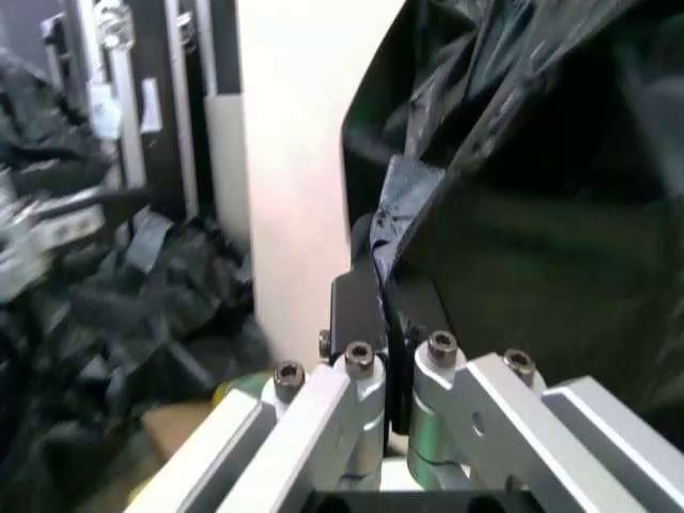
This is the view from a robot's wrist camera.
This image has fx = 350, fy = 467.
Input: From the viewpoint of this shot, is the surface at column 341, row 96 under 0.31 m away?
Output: no
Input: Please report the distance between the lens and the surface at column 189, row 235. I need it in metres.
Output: 0.917 m
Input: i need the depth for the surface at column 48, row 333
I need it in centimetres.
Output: 67.3 cm
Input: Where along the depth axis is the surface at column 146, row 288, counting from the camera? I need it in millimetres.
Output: 809 mm
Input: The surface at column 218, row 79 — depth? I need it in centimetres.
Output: 123.1 cm
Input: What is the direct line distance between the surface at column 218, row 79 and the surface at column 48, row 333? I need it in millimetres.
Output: 824 mm
